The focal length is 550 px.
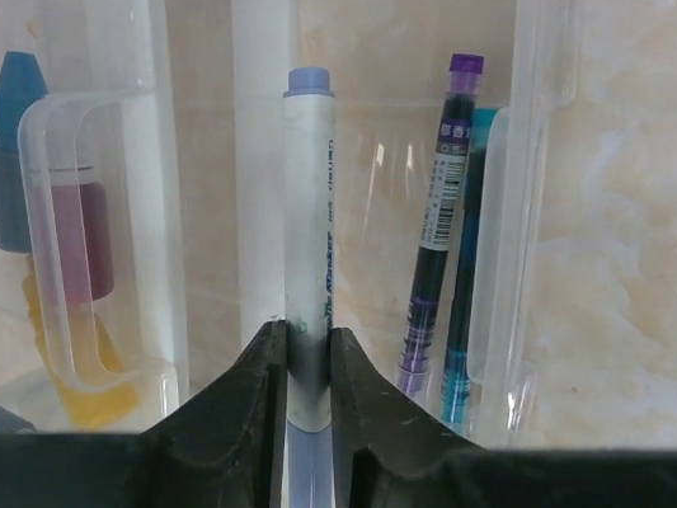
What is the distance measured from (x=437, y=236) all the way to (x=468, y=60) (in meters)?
0.052

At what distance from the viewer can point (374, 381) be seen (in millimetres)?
102

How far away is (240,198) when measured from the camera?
9.18 inches

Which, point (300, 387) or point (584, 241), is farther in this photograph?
point (584, 241)

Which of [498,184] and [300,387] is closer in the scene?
[300,387]

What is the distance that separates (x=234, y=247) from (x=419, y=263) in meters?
0.095

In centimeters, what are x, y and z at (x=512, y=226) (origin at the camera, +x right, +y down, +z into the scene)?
(5.5, -0.9, 17.9)

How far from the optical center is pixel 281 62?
0.209 m

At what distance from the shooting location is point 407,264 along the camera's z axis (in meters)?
0.201

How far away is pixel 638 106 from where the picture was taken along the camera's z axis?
155 millimetres

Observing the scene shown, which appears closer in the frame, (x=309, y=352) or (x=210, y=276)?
(x=309, y=352)

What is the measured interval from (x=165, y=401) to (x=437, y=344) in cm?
9.7

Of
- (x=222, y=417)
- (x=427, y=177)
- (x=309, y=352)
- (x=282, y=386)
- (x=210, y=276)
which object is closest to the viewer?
(x=222, y=417)

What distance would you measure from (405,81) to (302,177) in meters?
0.073

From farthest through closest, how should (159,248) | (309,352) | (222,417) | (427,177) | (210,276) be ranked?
(210,276) → (427,177) → (159,248) → (309,352) → (222,417)

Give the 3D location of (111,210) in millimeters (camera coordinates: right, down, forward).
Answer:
(-65, -13, 154)

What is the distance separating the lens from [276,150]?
0.219 m

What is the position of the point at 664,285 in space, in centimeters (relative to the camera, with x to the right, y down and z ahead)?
(9.3, 0.9, 16.1)

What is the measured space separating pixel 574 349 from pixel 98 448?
0.172 m

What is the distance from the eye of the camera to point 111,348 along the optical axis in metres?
0.156

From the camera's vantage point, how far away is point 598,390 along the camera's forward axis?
17.6 centimetres

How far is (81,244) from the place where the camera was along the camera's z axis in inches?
5.67

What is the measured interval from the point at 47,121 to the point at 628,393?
18.1cm
